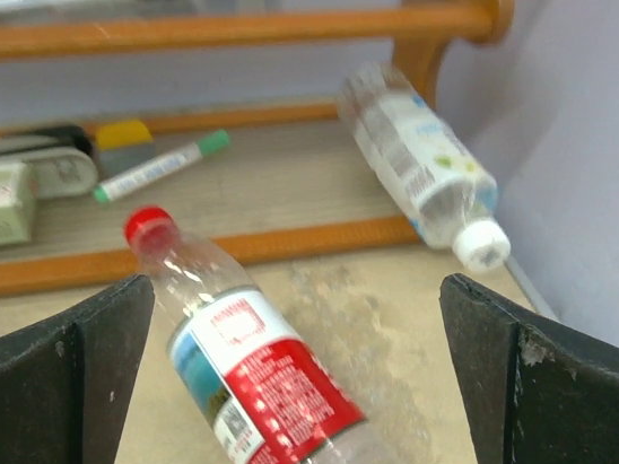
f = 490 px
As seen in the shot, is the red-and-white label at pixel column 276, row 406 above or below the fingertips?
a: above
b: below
b

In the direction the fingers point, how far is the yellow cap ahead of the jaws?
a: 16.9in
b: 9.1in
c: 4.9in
b

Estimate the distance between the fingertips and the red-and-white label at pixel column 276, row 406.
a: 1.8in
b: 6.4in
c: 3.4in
c

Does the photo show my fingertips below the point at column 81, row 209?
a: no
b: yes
b

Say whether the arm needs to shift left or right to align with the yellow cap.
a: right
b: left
b

